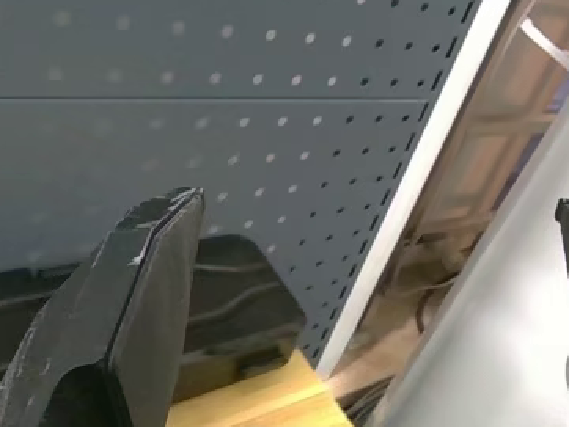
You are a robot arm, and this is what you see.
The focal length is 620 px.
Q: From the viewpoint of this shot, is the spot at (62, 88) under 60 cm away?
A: Yes
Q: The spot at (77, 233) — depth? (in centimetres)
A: 31 cm
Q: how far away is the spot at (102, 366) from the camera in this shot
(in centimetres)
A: 8 cm
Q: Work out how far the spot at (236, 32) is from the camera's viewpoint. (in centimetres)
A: 29 cm
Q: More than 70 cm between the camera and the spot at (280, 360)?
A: No
